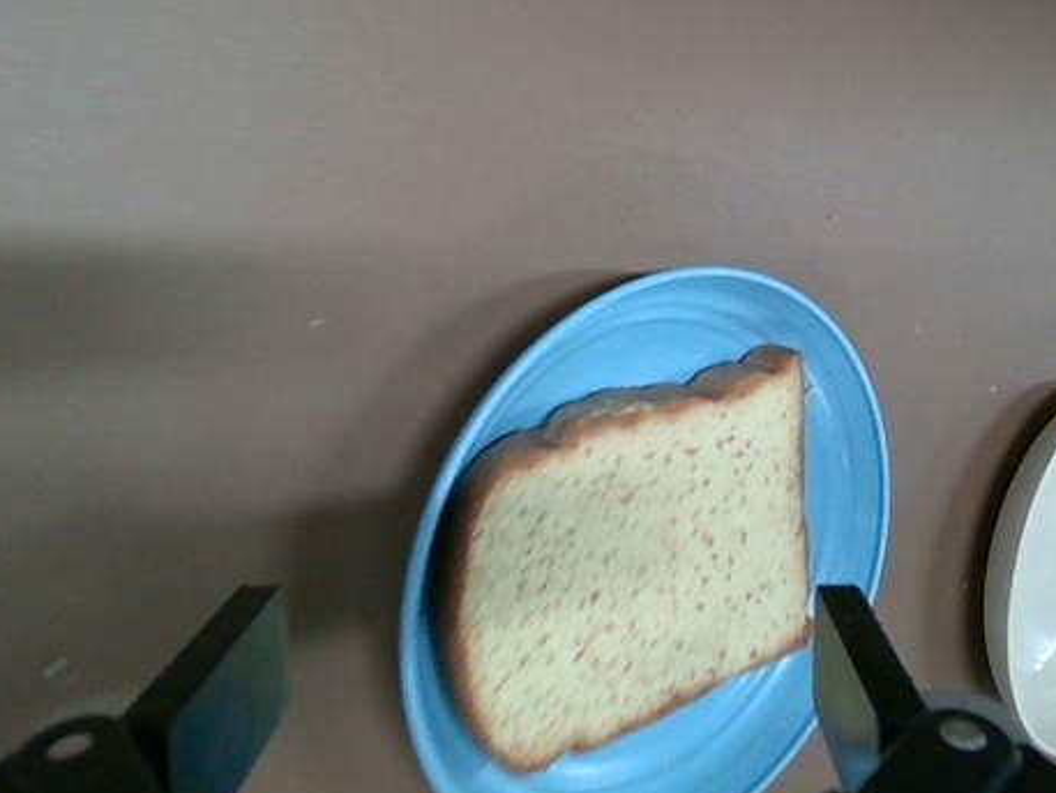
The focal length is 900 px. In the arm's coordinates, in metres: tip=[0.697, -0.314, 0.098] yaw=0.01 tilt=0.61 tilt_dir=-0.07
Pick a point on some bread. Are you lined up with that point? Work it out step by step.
Bread: at (637, 545)
Spot straight below the gripper: (355, 447)
Gap right in the picture ≈ 0.082 m
Gap up in the picture ≈ -0.044 m
Picture right, in the arm's axes = (cos(yaw), sin(yaw)) = (cos(0.01), sin(0.01)) = (1.000, 0.010)
Picture up, in the arm's axes = (-sin(yaw), cos(yaw)) = (-0.010, 1.000)
Move = gap right × picture right + gap up × picture up = 0.082 × (1.000, 0.010) + (-0.044) × (-0.010, 1.000) = (0.082, -0.043) m
Goal = tip + move = (0.697, -0.314) + (0.082, -0.043) = (0.779, -0.357) m
Distance to move = √(0.082² + (-0.043)²) = 0.093 m
Lined up (within 0.02 m)? 0.093 ≥ 0.02, so no
